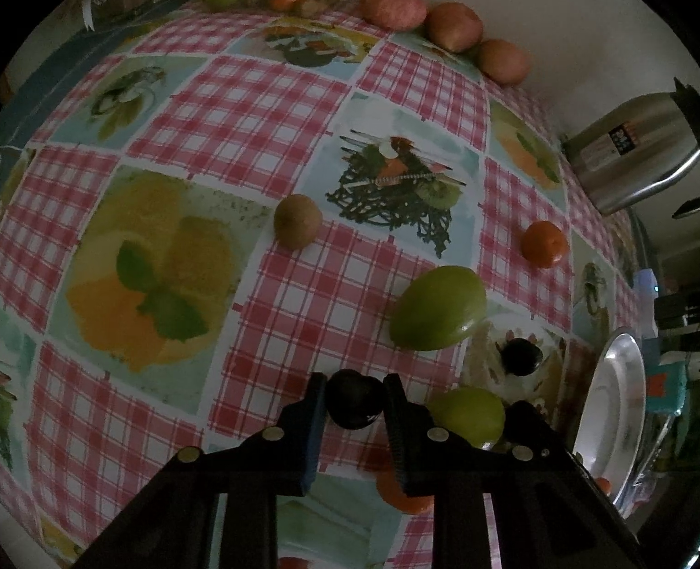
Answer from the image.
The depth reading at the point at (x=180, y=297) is 4.8 inches.
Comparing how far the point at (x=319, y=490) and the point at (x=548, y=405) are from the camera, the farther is the point at (x=548, y=405).
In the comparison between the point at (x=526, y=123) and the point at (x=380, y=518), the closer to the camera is the point at (x=380, y=518).
